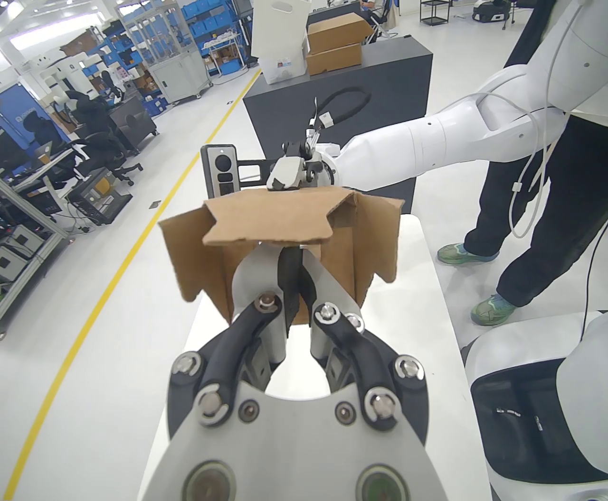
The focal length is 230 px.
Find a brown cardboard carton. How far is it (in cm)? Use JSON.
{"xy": [349, 28], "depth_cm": 76.1}
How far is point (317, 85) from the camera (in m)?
0.861
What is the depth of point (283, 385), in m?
0.449
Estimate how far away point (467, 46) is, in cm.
298.8
